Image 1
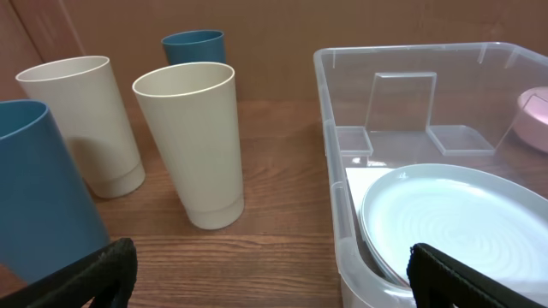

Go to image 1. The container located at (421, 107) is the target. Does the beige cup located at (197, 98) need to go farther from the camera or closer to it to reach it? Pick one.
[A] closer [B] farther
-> [B] farther
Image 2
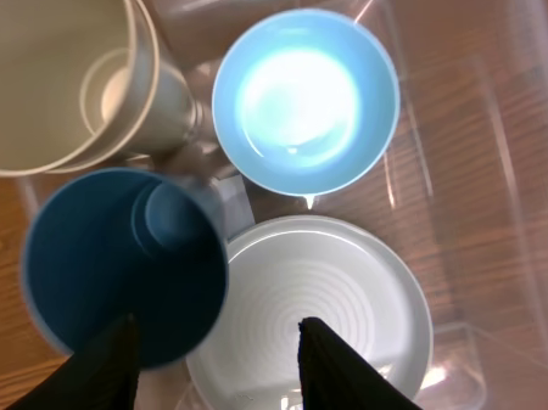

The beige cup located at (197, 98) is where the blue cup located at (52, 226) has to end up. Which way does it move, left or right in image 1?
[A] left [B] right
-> [B] right
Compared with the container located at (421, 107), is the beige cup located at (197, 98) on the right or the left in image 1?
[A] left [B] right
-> [A] left
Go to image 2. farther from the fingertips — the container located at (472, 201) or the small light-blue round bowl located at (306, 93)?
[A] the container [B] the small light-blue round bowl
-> [A] the container
